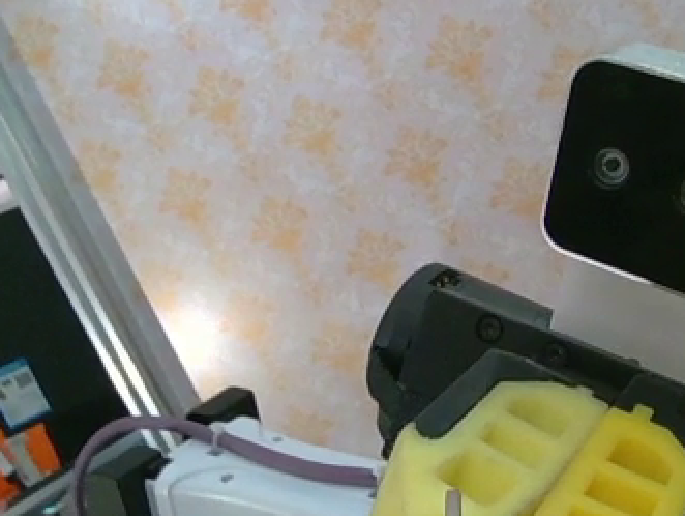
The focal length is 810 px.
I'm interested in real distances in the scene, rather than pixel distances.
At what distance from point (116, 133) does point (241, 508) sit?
0.502 m

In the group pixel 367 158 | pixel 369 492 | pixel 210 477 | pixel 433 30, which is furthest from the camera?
pixel 367 158

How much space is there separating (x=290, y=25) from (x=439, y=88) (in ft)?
0.455

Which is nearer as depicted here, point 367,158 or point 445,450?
point 445,450

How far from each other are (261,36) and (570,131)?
58.4 cm

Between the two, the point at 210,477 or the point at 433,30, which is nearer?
the point at 210,477

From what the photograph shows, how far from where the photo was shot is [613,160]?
0.520ft

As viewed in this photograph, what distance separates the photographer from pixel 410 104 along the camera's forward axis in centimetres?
67.4

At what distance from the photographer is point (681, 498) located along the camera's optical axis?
0.124 metres

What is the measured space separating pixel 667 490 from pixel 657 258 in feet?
0.172

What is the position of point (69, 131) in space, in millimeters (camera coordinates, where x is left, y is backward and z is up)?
(251, -800, 117)

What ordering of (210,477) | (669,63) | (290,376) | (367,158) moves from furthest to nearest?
(290,376)
(367,158)
(210,477)
(669,63)

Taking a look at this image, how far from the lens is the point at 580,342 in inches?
6.66

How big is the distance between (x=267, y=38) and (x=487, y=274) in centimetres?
27.3

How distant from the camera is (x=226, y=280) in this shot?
0.770 meters

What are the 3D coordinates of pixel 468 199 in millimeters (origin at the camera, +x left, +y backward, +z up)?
(-106, -672, 48)

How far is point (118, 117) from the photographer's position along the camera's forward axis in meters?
0.777

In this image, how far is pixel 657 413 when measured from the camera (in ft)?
0.481

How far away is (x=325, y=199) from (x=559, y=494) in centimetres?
60.4

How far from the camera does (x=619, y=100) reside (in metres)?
0.154

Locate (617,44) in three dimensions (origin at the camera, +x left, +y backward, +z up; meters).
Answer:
(-0.212, -0.606, 0.165)

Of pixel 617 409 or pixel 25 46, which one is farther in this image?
pixel 25 46

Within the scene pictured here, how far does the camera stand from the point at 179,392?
807mm
